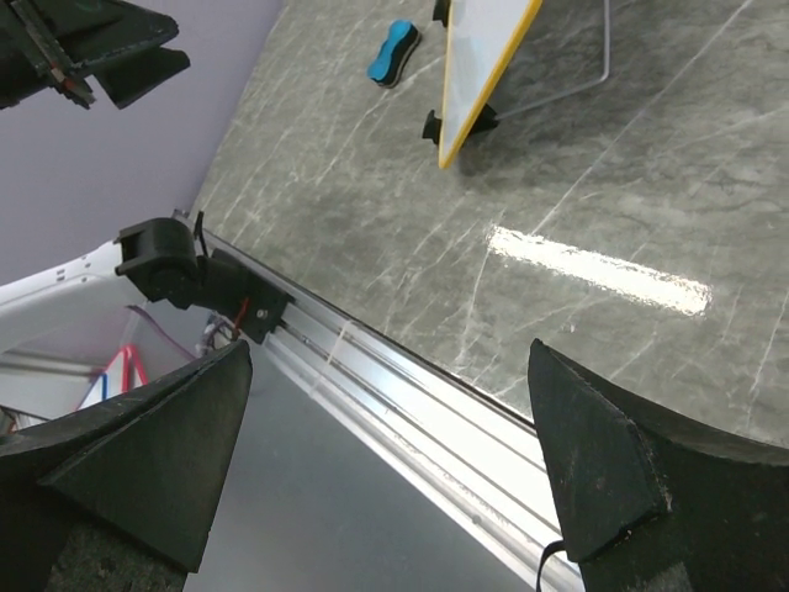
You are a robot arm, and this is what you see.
> Check whether the width of the small blue eraser is under 18 millimetres.
No
> What would a ruler say the small blue eraser is, lengthwise? Answer in millimeters. Use a full sentence.
The real-world length of the small blue eraser comes to approximately 74 millimetres.
> Between the small blue eraser and the whiteboard, which is further from where the shot was taken? Use a full sentence.
Checking the whiteboard against the small blue eraser, the farther from the camera turns out to be the small blue eraser.
